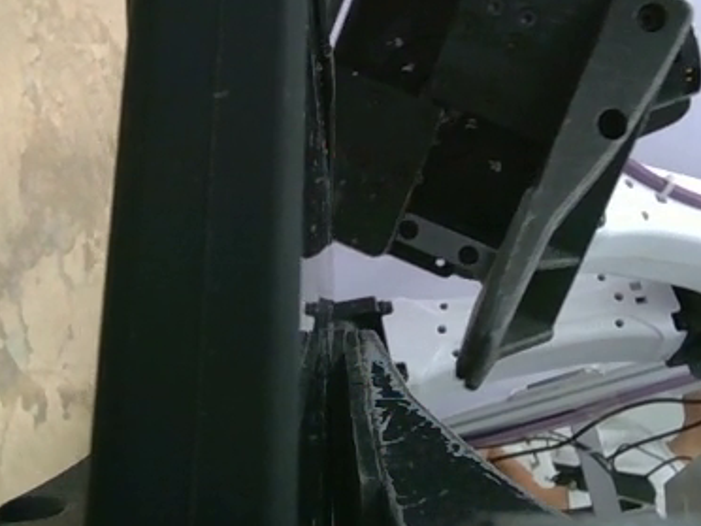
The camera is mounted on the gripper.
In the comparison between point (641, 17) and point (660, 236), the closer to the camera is point (641, 17).
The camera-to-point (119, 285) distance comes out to 2.4 in.
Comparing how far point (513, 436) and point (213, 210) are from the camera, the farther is point (513, 436).
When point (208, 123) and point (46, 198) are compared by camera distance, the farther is point (46, 198).
